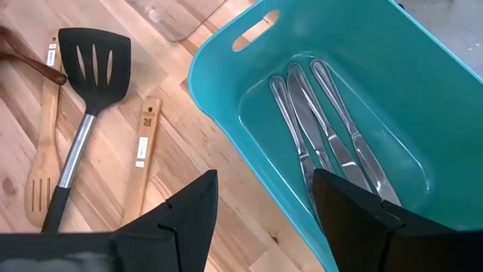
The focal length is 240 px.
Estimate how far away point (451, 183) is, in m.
0.259
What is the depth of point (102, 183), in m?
0.343
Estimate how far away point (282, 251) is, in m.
0.299
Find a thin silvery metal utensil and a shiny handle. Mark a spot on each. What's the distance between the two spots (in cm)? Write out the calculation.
Thin silvery metal utensil: pixel (376, 174), depth ≈ 29.0 cm
Shiny handle: pixel (69, 168), depth ≈ 33.8 cm
Difference in the image plane ≈ 40.4 cm
Depth difference = 33.8 − 29.0 = 4.8 cm
Distance = √(difference in the image plane² + depth difference²) = √(40.4² + 4.8²) = 40.7 cm
